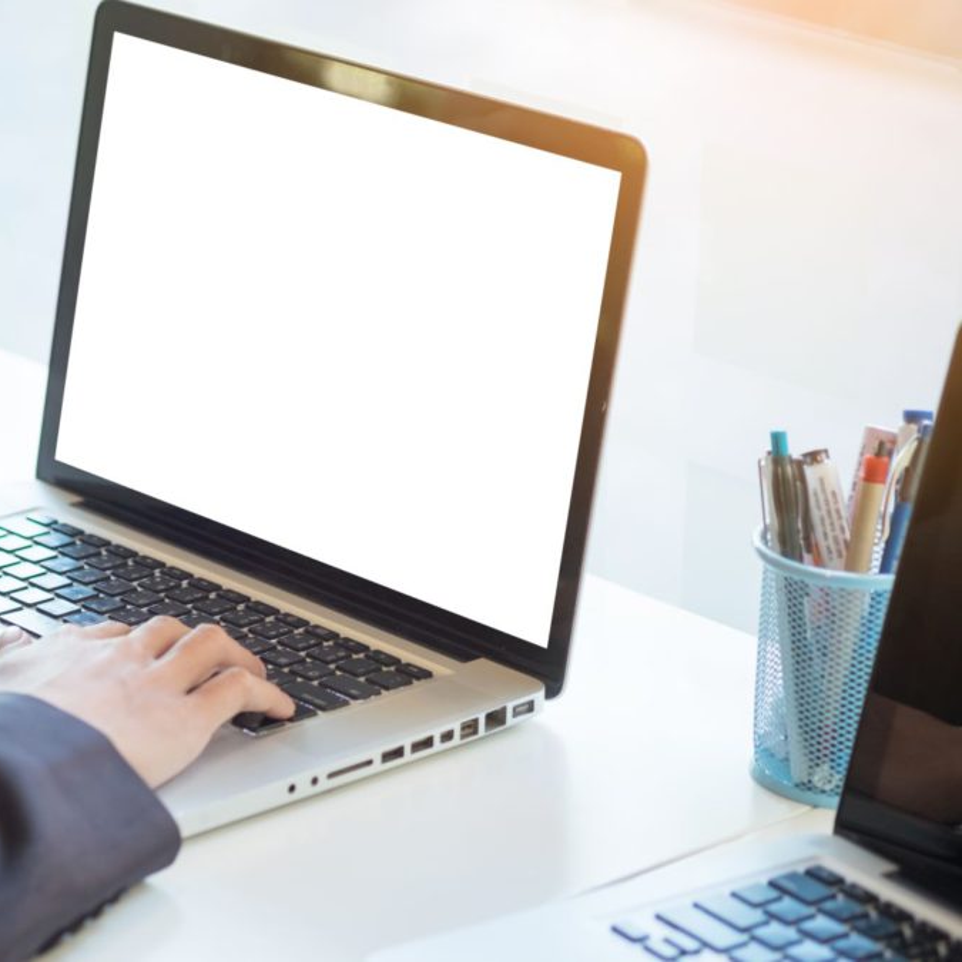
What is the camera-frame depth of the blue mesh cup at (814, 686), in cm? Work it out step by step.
Opposite edges: (825, 568), (771, 792)
True span parallel to the image plane ≈ 9.5 cm
Span in the image = sqrt((825 - 771)^2 + (792 - 568)^2) = 230 px
Focal length ≈ 3700 px
Distance from the camera = focal length * true span / span in the image = 3700 * 9.5 / 230 = 152.8 cm
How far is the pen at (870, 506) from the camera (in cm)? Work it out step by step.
Opposite edges: (878, 441), (857, 573)
True span parallel to the image plane ≈ 5.5 cm
Span in the image = sqrt((878 - 857)^2 + (573 - 441)^2) = 134 px
Distance from the camera = focal length * true span / span in the image = 3700 * 5.5 / 134 = 151.9 cm
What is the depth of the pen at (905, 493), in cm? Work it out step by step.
Opposite edges: (924, 412), (883, 575)
True span parallel to the image plane ≈ 6.9 cm
Span in the image = sqrt((924 - 883)^2 + (575 - 412)^2) = 168 px
Distance from the camera = focal length * true span / span in the image = 3700 * 6.9 / 168 = 152.0 cm
